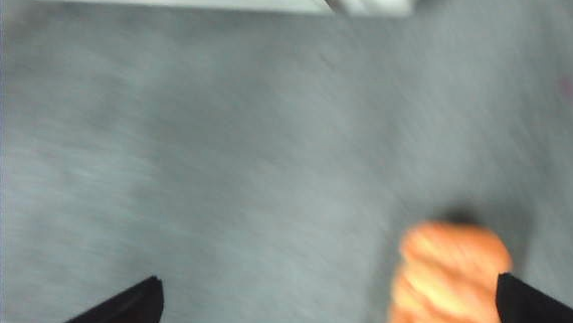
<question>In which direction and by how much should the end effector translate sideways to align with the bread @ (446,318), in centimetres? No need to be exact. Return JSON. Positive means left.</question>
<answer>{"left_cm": -6}</answer>
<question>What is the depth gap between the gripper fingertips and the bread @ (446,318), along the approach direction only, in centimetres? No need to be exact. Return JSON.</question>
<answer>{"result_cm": 9}</answer>
